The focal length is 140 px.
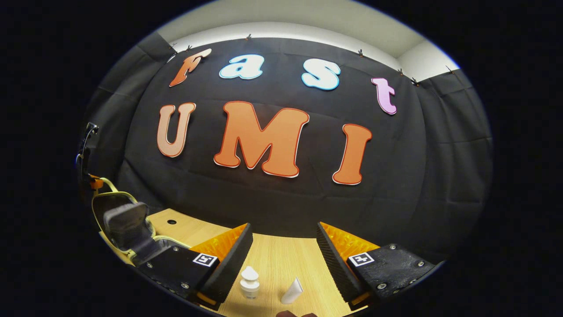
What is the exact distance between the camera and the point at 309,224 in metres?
0.628

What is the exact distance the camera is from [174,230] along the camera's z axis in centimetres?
46.3

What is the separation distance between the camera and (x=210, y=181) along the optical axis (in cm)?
58.6

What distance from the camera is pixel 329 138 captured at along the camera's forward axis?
1.883ft

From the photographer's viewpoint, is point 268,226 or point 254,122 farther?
point 268,226

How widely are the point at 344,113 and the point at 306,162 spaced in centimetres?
32.0

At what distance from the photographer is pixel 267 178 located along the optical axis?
1.900 feet

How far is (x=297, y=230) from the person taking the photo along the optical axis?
638 millimetres

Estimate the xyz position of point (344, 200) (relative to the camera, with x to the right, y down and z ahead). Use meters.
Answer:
(0.286, 0.201, 0.601)

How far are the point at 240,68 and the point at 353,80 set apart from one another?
0.608m

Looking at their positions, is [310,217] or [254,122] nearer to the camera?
[254,122]

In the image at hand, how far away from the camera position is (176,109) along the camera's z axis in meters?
0.546

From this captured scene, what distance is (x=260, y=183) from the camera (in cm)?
58.3

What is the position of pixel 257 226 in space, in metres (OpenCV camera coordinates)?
(-0.133, 0.365, 0.633)

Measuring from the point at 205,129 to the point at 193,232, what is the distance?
58.1 cm

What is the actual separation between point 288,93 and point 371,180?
615mm

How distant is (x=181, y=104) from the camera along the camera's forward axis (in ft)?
1.796

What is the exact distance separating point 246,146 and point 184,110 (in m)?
0.421

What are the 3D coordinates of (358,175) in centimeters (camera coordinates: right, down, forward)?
(35.0, 6.9, 59.0)

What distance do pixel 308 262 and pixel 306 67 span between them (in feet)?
3.424
